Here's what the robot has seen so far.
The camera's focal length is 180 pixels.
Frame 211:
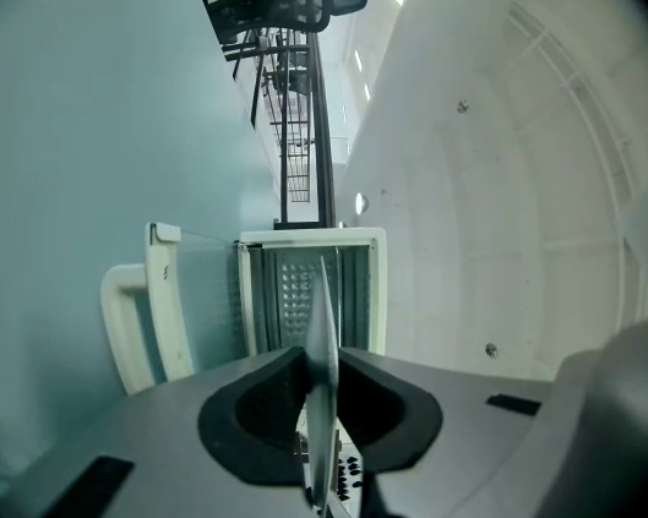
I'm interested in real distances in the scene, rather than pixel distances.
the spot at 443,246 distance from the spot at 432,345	2.00 meters
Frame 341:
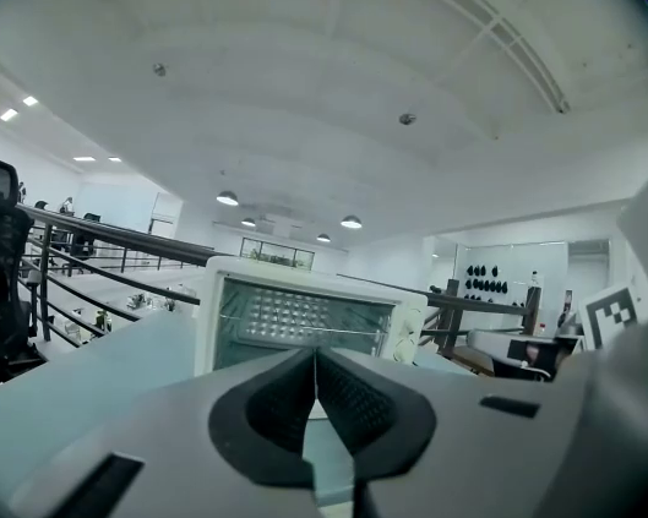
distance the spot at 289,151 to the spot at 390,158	2.02 meters
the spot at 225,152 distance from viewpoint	3.39 meters
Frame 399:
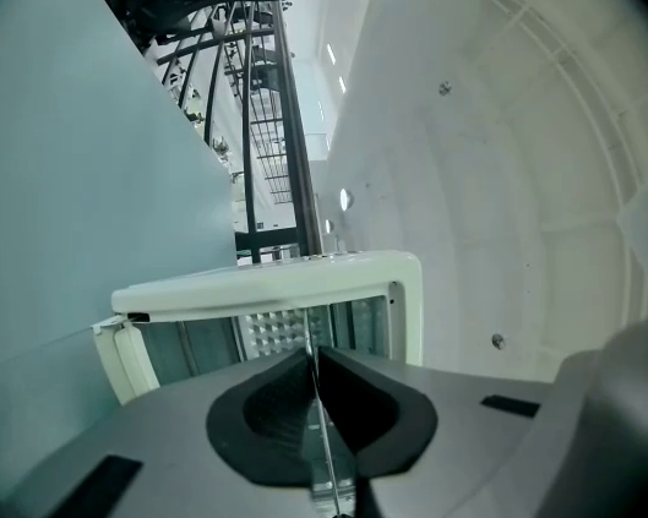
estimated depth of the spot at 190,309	0.11 meters
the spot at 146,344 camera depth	0.12 meters
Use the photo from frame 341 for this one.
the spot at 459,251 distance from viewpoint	3.98 meters
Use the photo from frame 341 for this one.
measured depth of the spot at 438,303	0.98 meters
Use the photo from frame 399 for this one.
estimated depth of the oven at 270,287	0.11 meters
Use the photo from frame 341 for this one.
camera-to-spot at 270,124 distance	2.76 meters
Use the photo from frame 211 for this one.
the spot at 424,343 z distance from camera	3.53 meters
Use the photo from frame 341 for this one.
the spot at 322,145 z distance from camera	3.20 meters
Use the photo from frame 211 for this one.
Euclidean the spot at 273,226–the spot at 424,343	4.12 meters
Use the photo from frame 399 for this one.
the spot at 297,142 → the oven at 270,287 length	0.69 meters
